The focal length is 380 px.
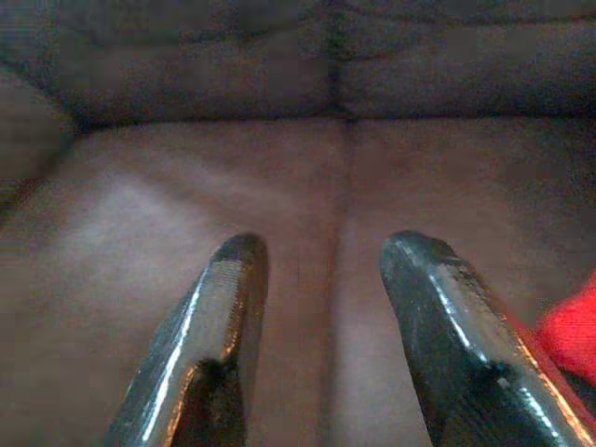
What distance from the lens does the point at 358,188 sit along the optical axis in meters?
0.466

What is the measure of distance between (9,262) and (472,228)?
534mm

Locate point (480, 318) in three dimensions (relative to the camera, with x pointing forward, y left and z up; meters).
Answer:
(0.060, -0.028, -0.015)

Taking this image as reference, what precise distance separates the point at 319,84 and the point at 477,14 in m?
0.226

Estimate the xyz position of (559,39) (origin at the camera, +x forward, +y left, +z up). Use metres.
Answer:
(0.480, -0.329, 0.235)

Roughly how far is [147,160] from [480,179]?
0.448 meters

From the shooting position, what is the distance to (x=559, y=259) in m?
0.348

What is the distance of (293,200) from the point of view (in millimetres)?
459

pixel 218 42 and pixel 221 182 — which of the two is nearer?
pixel 221 182

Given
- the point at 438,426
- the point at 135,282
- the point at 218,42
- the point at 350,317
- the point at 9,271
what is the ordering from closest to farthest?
the point at 438,426, the point at 350,317, the point at 135,282, the point at 9,271, the point at 218,42

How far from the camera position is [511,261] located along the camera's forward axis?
1.166 ft

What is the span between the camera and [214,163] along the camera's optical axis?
52.2 cm

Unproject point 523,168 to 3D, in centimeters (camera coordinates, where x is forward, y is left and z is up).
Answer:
(43.9, -25.9, 6.5)

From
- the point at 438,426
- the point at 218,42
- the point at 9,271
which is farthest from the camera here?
the point at 218,42

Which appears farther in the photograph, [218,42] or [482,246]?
[218,42]

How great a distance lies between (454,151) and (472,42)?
0.155m

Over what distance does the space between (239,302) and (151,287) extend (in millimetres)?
361

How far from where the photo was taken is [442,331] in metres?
0.065

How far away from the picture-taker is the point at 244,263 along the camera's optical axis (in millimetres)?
75

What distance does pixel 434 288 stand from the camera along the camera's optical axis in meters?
0.069

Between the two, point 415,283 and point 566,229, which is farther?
point 566,229

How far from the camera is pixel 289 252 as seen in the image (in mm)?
404

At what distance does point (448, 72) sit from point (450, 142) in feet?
0.349
